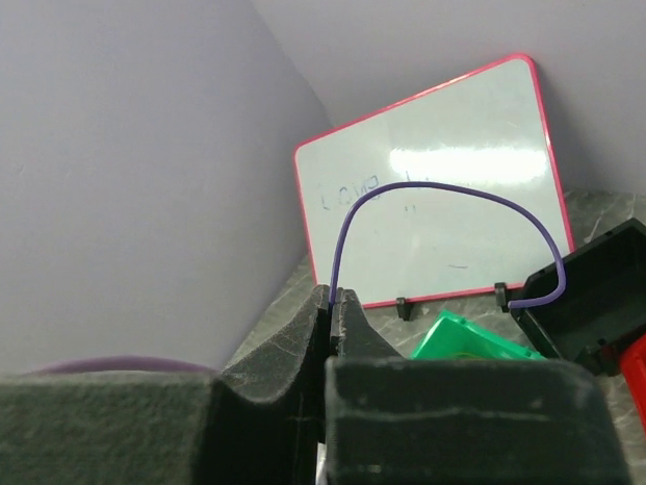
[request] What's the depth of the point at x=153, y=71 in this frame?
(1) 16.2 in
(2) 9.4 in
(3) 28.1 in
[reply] 3
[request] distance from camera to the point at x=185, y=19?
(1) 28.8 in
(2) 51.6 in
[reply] 1
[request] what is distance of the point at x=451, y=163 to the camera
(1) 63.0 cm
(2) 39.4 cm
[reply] 1
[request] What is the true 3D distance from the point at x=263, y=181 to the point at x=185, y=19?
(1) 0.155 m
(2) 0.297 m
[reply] 2
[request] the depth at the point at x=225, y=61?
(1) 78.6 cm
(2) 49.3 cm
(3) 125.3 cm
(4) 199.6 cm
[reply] 1
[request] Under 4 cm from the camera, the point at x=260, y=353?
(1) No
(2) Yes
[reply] 1
